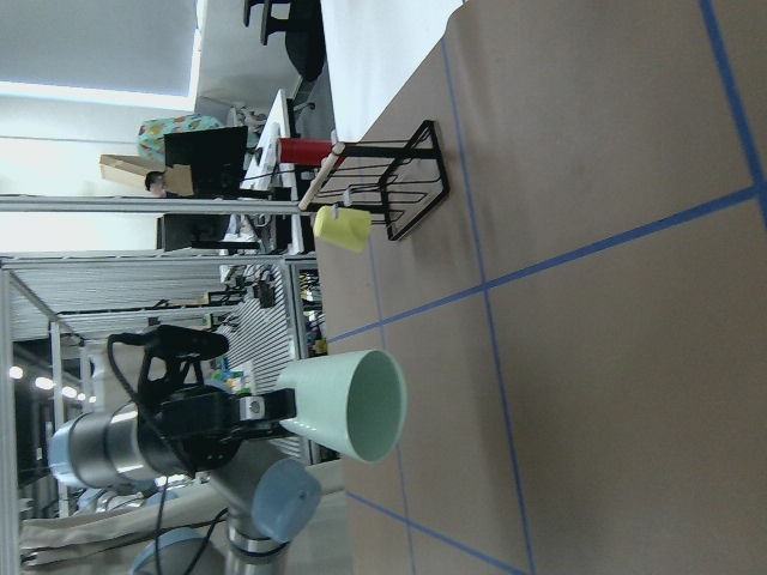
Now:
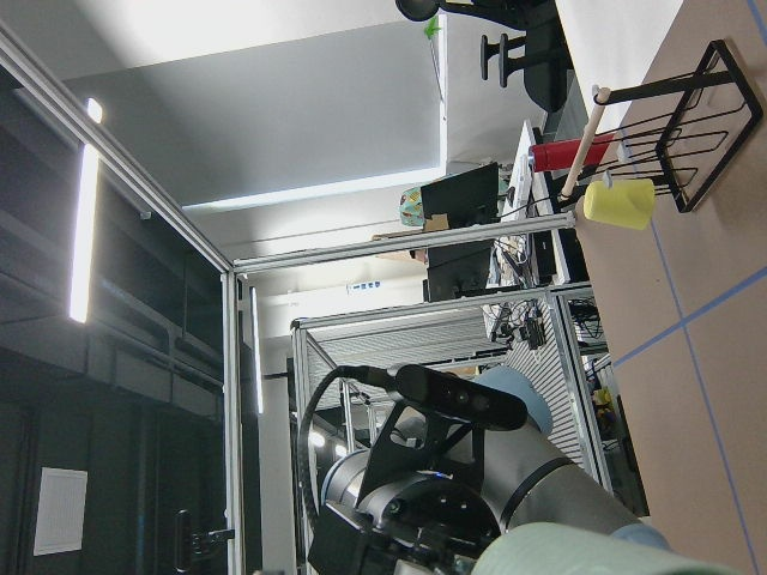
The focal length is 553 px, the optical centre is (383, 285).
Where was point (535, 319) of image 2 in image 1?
[267, 282]
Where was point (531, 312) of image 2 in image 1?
[264, 274]
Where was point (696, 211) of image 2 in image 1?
[400, 241]
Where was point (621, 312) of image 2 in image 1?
[338, 301]
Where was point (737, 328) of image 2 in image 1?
[414, 340]
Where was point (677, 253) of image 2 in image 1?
[383, 269]
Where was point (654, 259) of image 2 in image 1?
[367, 267]
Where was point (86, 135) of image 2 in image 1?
out of view
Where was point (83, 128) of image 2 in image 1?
out of view
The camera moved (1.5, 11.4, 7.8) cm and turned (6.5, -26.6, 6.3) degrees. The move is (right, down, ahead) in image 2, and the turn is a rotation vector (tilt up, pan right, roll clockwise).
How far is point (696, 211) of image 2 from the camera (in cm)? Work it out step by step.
Same point in image 1: (400, 241)
Lens distortion: small
Corrected for the turn = (400, 241) rotated by (-6.5, 26.6, -6.3) degrees = (678, 286)
Shift in y = 286 - 211 = 75 px
Pixels from centre = 286 - 285 = 1 px
Depth = (focal length · move down - pixels from centre · move ahead) / shift = (553 · 11.4 - 1 · 7.8) / 75 = (6304.2 - 7.8) / 75 = 6296.4 / 75 = 84.0 cm
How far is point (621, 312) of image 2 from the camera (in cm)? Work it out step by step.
Same point in image 1: (338, 301)
Lens distortion: small
Corrected for the turn = (338, 301) rotated by (-6.5, 26.6, -6.3) degrees = (613, 359)
Shift in y = 359 - 312 = 47 px
Pixels from centre = 359 - 285 = 74 px
Depth = (focal length · move down - pixels from centre · move ahead) / shift = (553 · 11.4 - 74 · 7.8) / 47 = (6304.2 - 577.2) / 47 = 5727 / 47 = 121.9 cm
